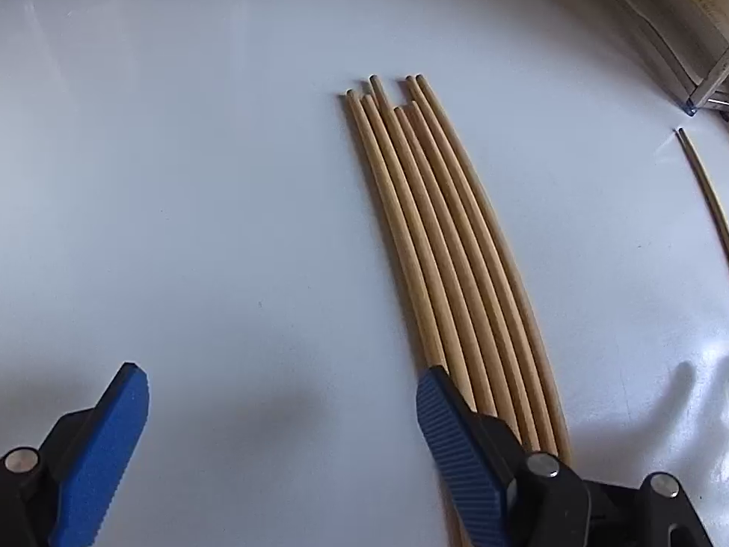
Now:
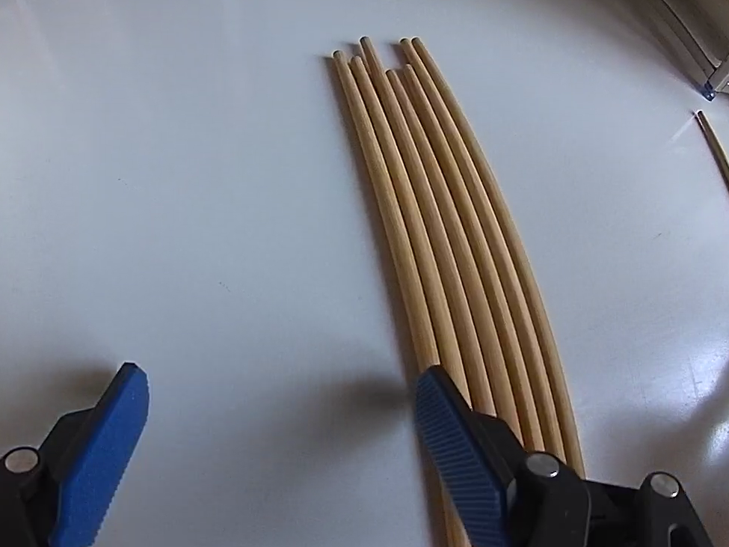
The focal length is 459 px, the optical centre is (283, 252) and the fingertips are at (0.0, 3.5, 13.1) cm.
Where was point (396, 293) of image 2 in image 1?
[407, 305]
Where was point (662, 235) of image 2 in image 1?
[643, 245]
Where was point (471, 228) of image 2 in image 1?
[470, 248]
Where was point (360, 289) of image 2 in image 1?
[376, 303]
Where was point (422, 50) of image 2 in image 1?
[425, 86]
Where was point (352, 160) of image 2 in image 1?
[367, 191]
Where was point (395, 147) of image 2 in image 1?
[403, 178]
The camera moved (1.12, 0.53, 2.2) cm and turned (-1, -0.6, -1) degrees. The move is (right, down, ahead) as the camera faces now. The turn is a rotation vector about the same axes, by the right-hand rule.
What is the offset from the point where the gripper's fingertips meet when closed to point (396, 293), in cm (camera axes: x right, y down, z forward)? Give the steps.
In image 1: (407, 305)
Lens distortion: too large to triangulate
Depth by eye ≈ 13.9 cm
Right of the camera = (x - centre x) × depth / focal length = (396 - 283) × 13.9 / 459 = 3.4 cm
Down from the camera = (y - centre y) × depth / focal length = (293 - 252) × 13.9 / 459 = 1.2 cm
From the fingertips = (right, down, depth) - fingertips = (3.4, 1.2, 13.9) - (0.0, 3.5, 13.1) = (3.4, -2.3, 0.8) cm
Would closing now pinch that exact spot? no
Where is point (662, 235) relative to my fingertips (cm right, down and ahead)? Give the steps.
In image 1: (643, 245)
Lens distortion: too large to triangulate
Depth by eye ≈ 15.3 cm
Right of the camera ≈ 17.0 cm
Down from the camera ≈ -0.8 cm
From the fingertips = (right, down, depth) - fingertips = (17.0, -0.8, 15.3) - (0.0, 3.5, 13.1) = (17.0, -4.3, 2.2) cm
Would closing now pinch that exact spot? no
